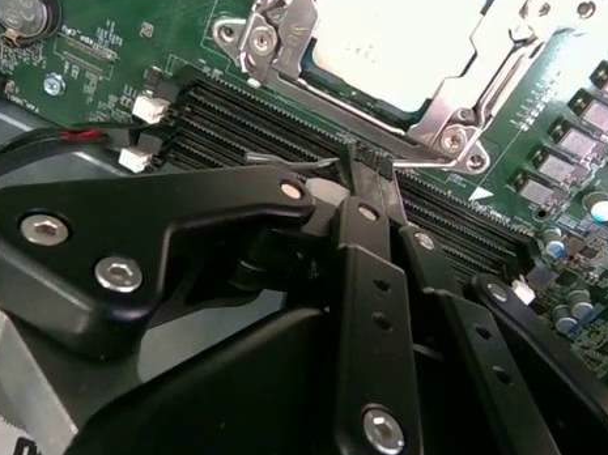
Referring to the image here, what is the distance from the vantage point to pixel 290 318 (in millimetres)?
86

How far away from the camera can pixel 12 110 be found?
0.641 feet

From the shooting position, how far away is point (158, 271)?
0.077 meters

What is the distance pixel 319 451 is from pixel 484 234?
14.2 centimetres

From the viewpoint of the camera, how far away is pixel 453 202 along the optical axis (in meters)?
0.185

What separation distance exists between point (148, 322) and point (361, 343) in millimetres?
31

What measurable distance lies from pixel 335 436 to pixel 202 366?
2.1cm

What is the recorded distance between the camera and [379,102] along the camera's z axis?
0.551 ft

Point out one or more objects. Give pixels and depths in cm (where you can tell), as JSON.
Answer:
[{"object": "cpu cover", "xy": [294, 0], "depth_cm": 15.2}, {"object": "thin wire locking lever", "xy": [294, 161]}]

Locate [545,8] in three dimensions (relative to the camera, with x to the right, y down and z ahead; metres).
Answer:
(0.069, -0.063, 0.143)

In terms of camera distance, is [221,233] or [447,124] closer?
[221,233]

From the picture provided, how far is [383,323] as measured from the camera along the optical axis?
0.085 m

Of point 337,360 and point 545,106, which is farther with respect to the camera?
point 545,106

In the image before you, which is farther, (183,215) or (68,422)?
(183,215)

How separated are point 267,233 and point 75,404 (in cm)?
5.1

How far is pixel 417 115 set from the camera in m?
0.166

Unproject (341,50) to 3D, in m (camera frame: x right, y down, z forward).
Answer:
(0.012, -0.054, 0.157)

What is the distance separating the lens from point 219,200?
3.86 inches
